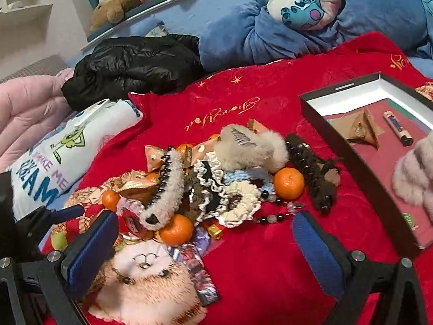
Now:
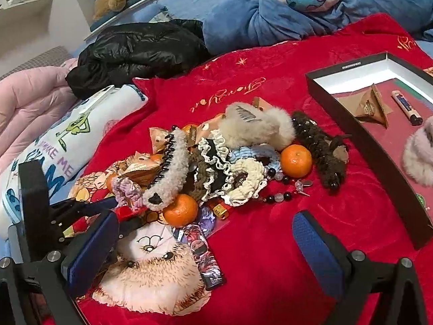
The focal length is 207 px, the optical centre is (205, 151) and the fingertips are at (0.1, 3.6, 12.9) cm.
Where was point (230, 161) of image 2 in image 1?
[224, 183]
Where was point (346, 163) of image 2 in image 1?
[337, 186]
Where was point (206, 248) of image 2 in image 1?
[201, 267]
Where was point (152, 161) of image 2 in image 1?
[148, 180]
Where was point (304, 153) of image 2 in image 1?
[296, 175]
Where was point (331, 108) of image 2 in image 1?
[324, 131]
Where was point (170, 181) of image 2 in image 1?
[167, 202]
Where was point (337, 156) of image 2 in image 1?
[328, 179]
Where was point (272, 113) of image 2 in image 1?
[267, 137]
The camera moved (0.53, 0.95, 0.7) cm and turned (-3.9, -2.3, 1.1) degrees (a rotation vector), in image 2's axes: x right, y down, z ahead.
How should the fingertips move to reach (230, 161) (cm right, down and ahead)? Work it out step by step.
Same point in image 1: (224, 183)
Lens distortion: small
Without the rotation = (224, 183) rotated by (3.9, 2.3, -1.1) degrees = (233, 168)
Shift in y = 168 − 161 = 7 px, too small to triangulate
Depth by eye ≈ 23.9 cm
Right of the camera = (x − centre x) × depth / focal length = (230 − 205) × 23.9 / 207 = 2.9 cm
Down from the camera = (y − centre y) × depth / focal length = (161 − 151) × 23.9 / 207 = 1.2 cm
From the fingertips = (right, down, depth) − fingertips = (2.9, 1.2, 23.9) − (0.1, 3.6, 12.9) = (2.8, -2.4, 11.0) cm
Is that point where the fingertips would close? no
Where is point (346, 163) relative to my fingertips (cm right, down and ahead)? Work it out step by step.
Same point in image 1: (337, 186)
Lens distortion: too large to triangulate
Depth by eye ≈ 17.8 cm
Right of the camera ≈ 14.6 cm
Down from the camera ≈ 1.3 cm
From the fingertips = (right, down, depth) − fingertips = (14.6, 1.3, 17.8) − (0.1, 3.6, 12.9) = (14.5, -2.3, 4.9) cm
Is that point where the fingertips would close? no
